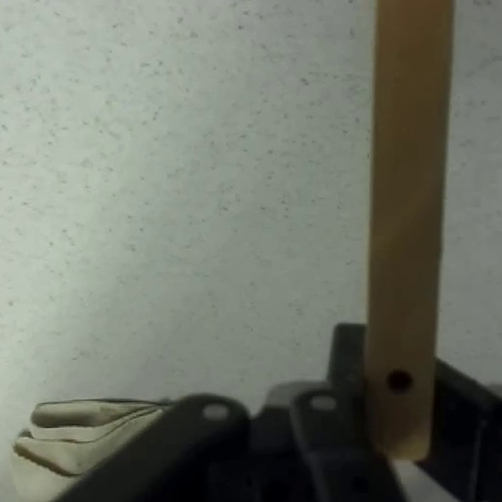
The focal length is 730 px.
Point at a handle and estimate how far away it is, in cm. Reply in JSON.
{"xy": [410, 168], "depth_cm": 11.5}
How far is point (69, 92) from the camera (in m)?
0.328
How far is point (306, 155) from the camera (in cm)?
36.2
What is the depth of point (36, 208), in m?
0.378
